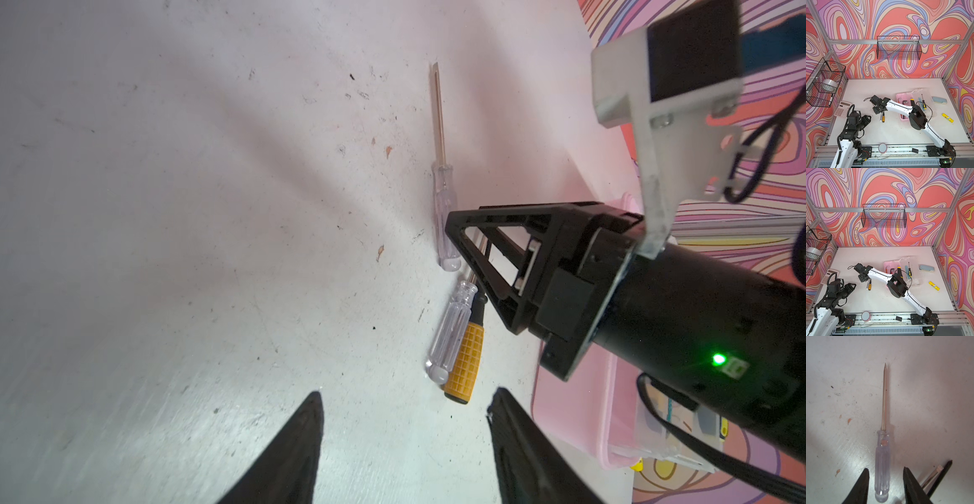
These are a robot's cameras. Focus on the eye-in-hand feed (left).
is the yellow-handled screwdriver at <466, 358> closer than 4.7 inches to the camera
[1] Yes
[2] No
2
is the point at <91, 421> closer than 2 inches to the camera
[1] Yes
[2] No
2
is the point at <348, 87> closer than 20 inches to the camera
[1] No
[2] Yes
2
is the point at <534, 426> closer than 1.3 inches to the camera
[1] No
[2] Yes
1
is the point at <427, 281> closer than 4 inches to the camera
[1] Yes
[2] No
2
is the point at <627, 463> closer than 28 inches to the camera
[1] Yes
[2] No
1
